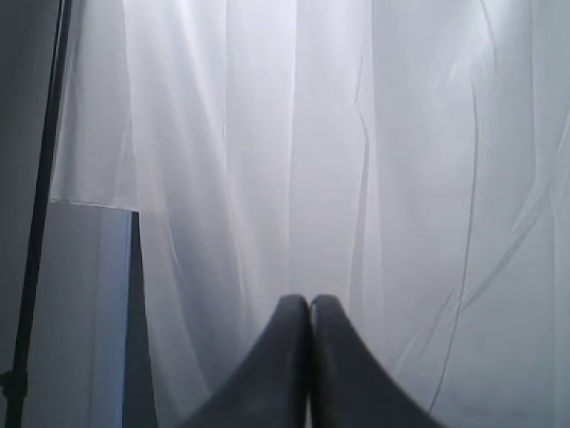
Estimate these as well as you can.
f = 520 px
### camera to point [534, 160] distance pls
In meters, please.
0.81 m

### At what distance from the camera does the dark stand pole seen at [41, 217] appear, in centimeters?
82 cm

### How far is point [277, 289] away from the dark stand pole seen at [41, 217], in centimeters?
38 cm

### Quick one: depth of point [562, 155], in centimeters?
80 cm

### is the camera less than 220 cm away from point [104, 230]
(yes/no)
Yes

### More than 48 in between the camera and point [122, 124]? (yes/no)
No

